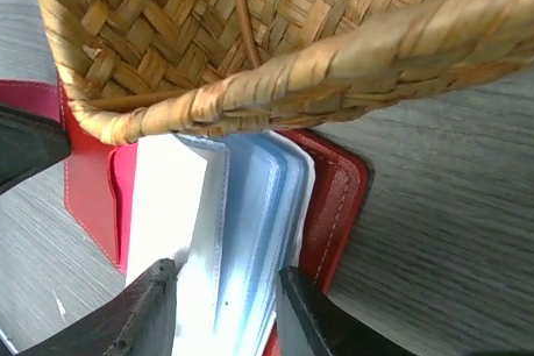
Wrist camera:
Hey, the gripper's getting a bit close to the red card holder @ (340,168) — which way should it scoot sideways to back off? left
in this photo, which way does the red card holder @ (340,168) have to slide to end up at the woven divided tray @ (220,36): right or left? left
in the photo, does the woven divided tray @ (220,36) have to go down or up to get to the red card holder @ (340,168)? down
